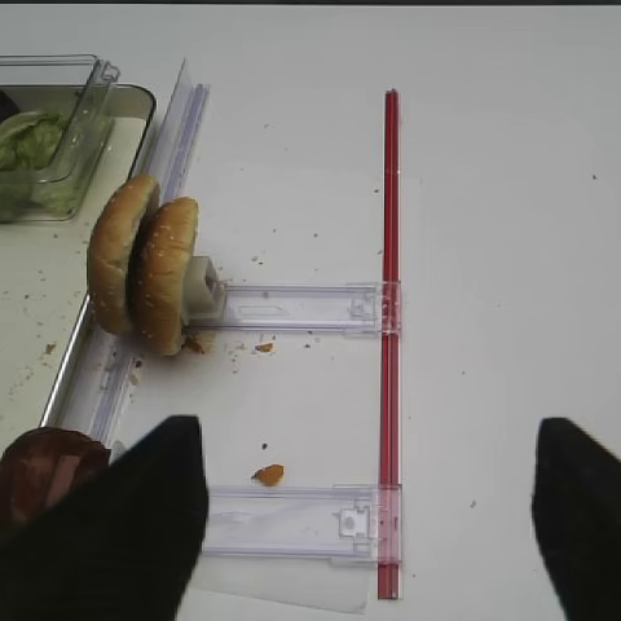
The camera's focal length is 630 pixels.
How far are the gripper fingertips from the patties at (x=38, y=480), in centimeters? A rough figure will do.
~22 cm
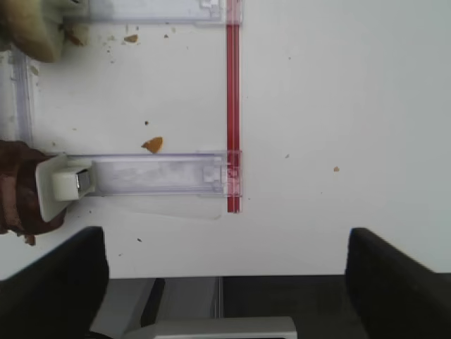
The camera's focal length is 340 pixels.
How far are the gripper fingertips from the patties at (x=17, y=186), in centimeters? A rough figure will do.
~17 cm
